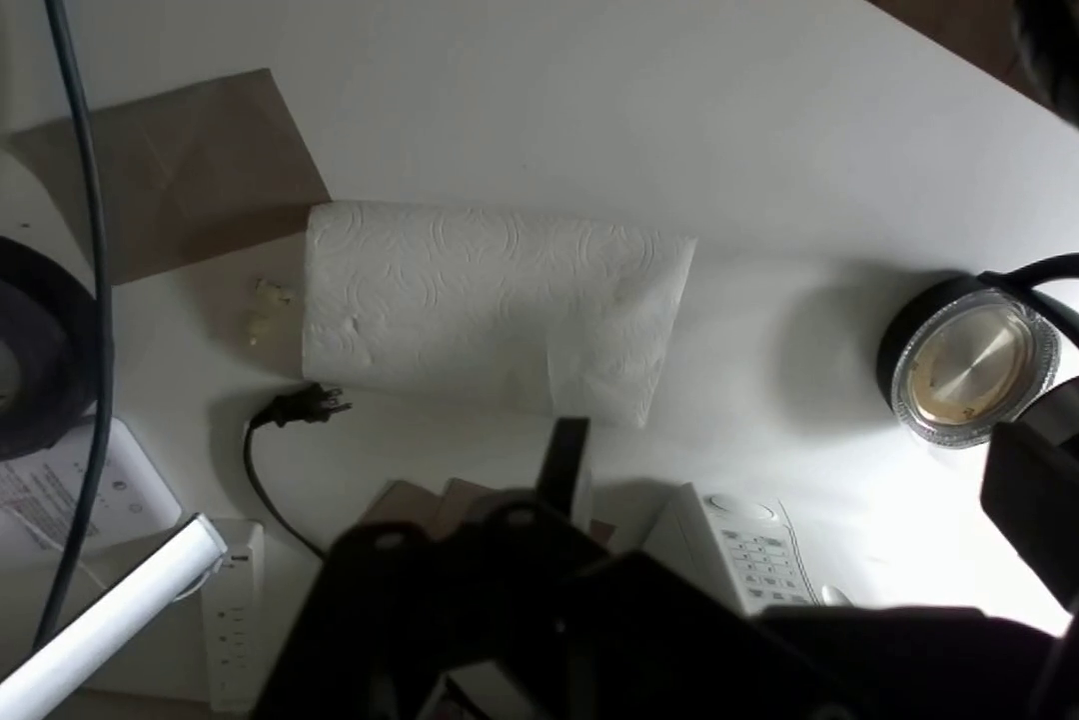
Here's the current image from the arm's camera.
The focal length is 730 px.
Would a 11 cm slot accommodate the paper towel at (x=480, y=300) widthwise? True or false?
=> False
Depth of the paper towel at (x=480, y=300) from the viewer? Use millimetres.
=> 541
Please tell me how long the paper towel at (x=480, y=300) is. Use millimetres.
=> 276
